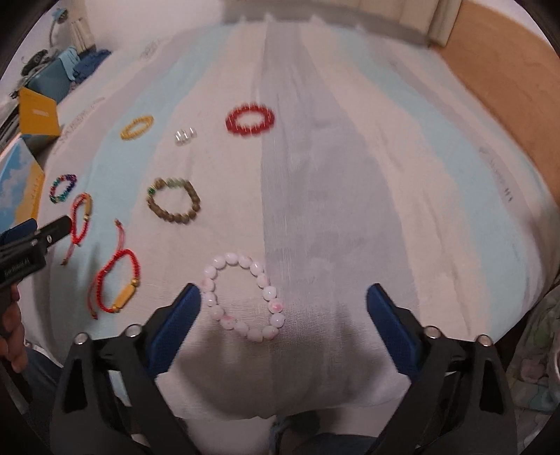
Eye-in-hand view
**depth from camera for the spot at pixel <426, 86>**
20 inches.

**camera to the spot at pixel <437, 135> distance pls**
13 inches.

**Which one is less deep in the scene, the spot at pixel <186, 213> or the spot at pixel <386, 320>?**
The spot at pixel <386, 320>.

